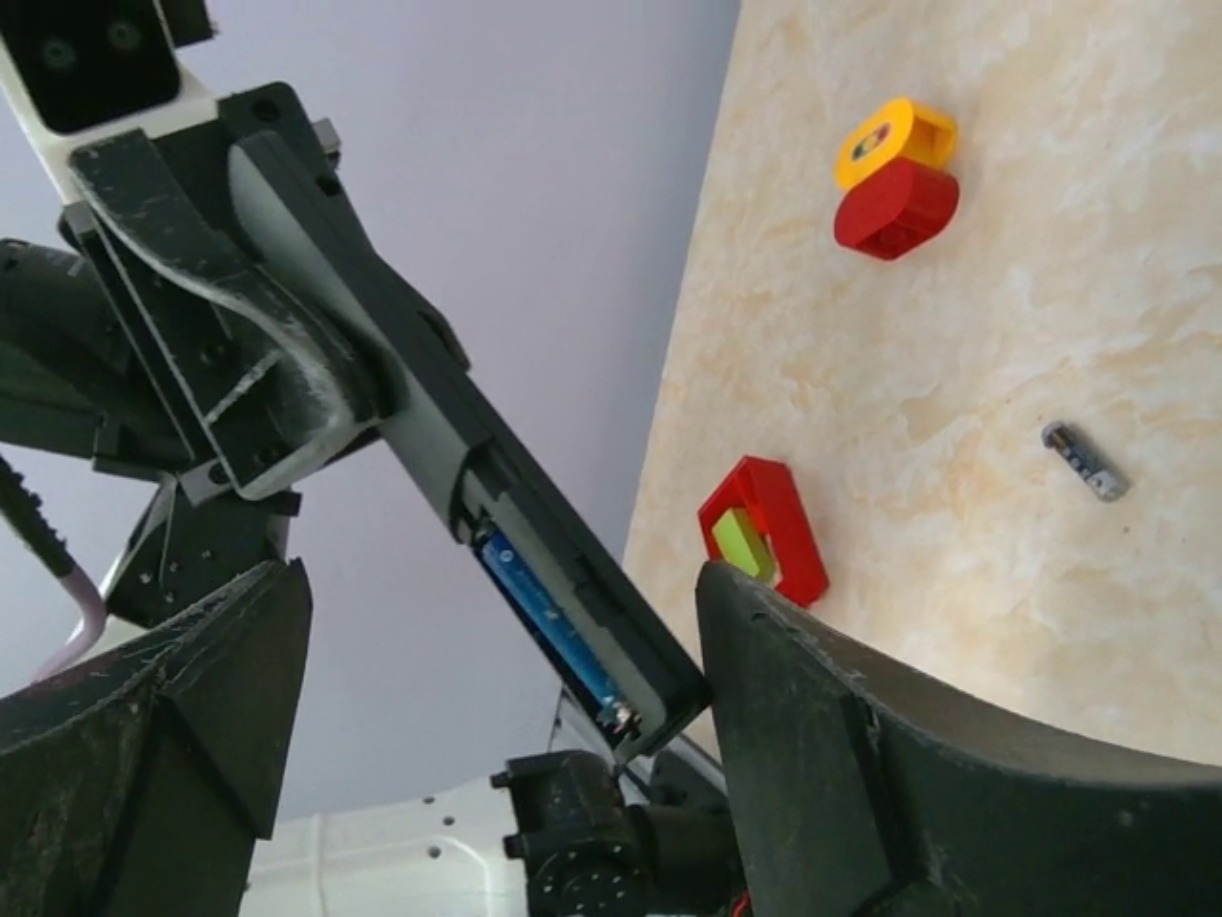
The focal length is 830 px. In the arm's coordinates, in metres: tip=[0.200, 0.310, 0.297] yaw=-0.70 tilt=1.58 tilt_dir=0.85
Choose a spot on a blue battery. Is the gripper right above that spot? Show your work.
Blue battery: pixel (510, 572)
Spot straight below the gripper: (497, 577)
Offset right in the picture ≈ 0.004 m
Offset up in the picture ≈ 0.000 m
Picture right, in the arm's axes = (cos(yaw), sin(yaw)) = (cos(-0.70), sin(-0.70)) = (0.765, -0.644)
Picture up, in the arm's axes = (-sin(yaw), cos(yaw)) = (0.644, 0.765)
Move = offset right × picture right + offset up × picture up = 0.004 × (0.765, -0.644) + 0.000 × (0.644, 0.765) = (0.003, -0.003) m
Target = tip + move = (0.200, 0.310) + (0.003, -0.003) = (0.203, 0.307) m
Distance to move = √(0.003² + (-0.003)²) = 0.004 m
Lined up (within 0.02 m)? 0.004 < 0.02, so yes
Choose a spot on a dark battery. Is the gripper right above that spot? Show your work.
Dark battery: pixel (1062, 438)
Spot straight below the gripper: (497, 577)
Offset right in the picture ≈ -0.036 m (measured in the arm's xy plane; from this camera angle, the point appears right of the landing spot)
Offset up in the picture ≈ 0.156 m
Picture right, in the arm's axes = (cos(yaw), sin(yaw)) = (cos(-0.70), sin(-0.70)) = (0.765, -0.644)
Picture up, in the arm's axes = (-sin(yaw), cos(yaw)) = (0.644, 0.765)
Move = offset right × picture right + offset up × picture up = -0.036 × (0.765, -0.644) + 0.156 × (0.644, 0.765) = (0.073, 0.143) m
Target = tip + move = (0.200, 0.310) + (0.073, 0.143) = (0.273, 0.453) m
Distance to move = √(0.073² + 0.143²) = 0.161 m
Lined up (within 0.02 m)? 0.161 ≥ 0.02, so no
